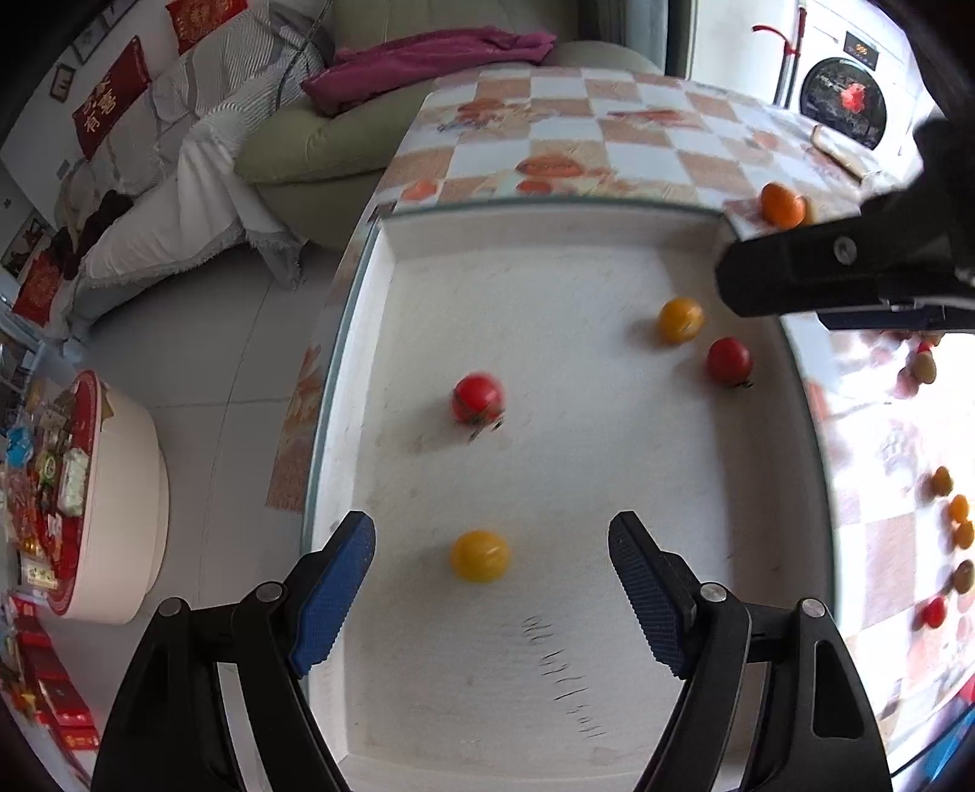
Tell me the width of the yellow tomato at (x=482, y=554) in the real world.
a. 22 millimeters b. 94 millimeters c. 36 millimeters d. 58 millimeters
a.
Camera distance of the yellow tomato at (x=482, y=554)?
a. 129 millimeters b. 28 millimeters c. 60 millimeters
a.
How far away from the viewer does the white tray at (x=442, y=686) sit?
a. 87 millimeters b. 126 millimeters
b.
